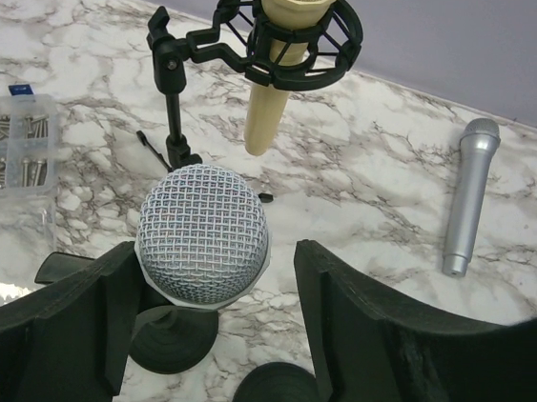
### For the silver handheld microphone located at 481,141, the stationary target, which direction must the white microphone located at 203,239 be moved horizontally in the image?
Right

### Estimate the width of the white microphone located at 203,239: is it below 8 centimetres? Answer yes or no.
Yes

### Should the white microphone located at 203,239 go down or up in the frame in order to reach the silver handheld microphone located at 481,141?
Up

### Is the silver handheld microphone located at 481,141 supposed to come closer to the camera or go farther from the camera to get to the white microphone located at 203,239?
Closer

